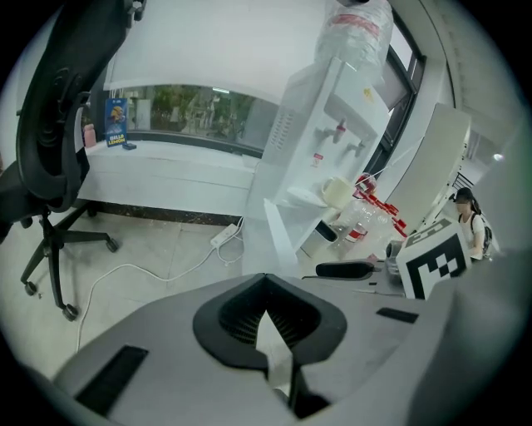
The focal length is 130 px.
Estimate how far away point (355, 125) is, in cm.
29.2
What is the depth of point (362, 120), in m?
0.26
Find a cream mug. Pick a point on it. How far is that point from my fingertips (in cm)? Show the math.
Where the fingertips would meet: pixel (273, 270), depth ≈ 11.0 cm
Cream mug: pixel (337, 190), depth ≈ 36.8 cm
Forward = object depth - fingertip depth = 36.8 - 11.0 = 25.8 cm
Right of the fingertips ≈ 22.2 cm
Down from the fingertips ≈ -12.4 cm
Total distance = √(forward² + right² + down²) = √(25.8² + 22.2² + (-12.4)²) = 36.2 cm
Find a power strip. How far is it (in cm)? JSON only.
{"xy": [231, 230], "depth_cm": 72.6}
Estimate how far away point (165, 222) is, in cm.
63.7
